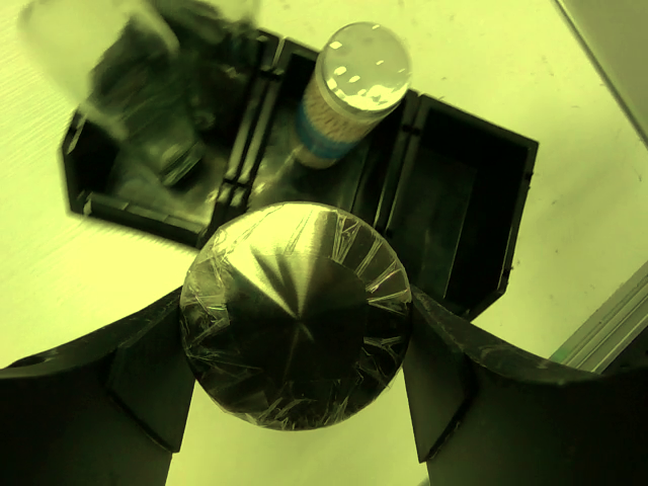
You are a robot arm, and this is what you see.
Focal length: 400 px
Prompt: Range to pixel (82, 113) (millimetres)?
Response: 277mm

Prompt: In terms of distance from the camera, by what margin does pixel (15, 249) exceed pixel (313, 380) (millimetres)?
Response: 222mm

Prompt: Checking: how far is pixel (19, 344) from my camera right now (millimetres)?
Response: 330mm

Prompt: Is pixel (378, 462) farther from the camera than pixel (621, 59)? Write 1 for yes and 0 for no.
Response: 0

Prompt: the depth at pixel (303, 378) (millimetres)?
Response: 110mm

